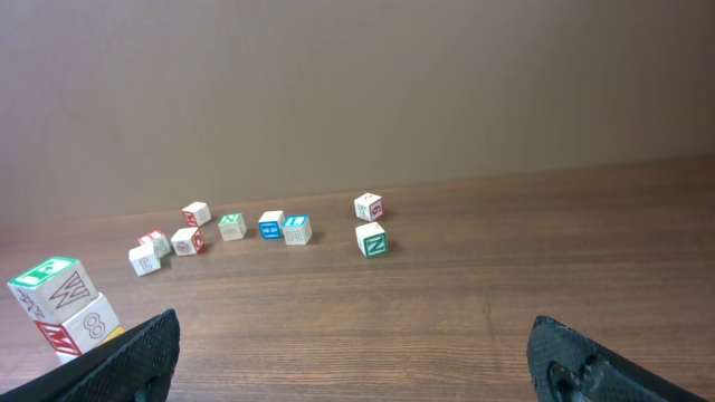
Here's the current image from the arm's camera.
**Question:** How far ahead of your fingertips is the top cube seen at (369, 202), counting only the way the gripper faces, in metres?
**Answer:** Close to 0.404 metres.

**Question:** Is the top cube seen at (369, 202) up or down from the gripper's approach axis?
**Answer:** Shift down.

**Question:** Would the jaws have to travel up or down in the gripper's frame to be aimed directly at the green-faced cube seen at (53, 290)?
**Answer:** The gripper should go down.

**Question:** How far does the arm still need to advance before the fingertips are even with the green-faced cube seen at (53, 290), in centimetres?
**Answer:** About 10.7 centimetres.

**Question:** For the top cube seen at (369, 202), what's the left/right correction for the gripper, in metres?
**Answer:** Roughly 0.019 metres to the right.

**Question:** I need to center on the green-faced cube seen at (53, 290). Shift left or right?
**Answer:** From what I can see, left.

